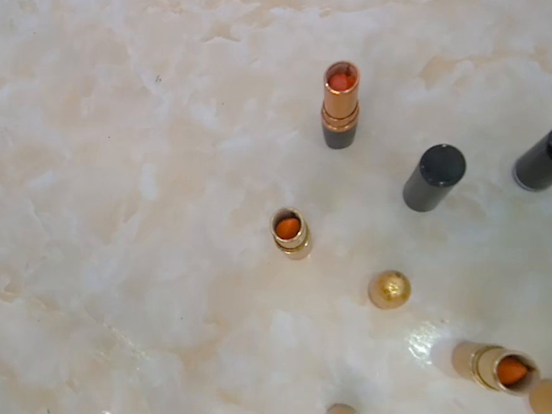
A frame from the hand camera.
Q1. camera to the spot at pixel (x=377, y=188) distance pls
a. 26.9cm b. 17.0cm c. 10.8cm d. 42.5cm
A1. a

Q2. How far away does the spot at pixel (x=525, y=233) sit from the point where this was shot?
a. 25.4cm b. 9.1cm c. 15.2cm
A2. a

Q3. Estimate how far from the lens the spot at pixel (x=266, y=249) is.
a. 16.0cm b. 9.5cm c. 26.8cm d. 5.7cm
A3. c

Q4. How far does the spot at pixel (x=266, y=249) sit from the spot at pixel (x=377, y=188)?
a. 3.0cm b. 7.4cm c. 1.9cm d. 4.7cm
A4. b

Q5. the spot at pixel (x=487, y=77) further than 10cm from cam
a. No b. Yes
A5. b

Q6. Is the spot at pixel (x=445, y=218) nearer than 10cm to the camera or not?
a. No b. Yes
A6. a

